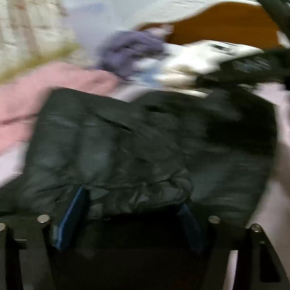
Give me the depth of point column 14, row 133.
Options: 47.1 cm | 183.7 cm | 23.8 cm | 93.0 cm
47.1 cm
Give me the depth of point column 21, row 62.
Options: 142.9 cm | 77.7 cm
77.7 cm
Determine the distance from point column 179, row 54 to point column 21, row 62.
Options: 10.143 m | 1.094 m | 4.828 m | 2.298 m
1.094 m
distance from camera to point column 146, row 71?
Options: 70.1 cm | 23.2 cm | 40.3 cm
70.1 cm
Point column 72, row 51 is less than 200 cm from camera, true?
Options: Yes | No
Yes
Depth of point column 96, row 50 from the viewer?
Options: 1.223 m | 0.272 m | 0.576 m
1.223 m
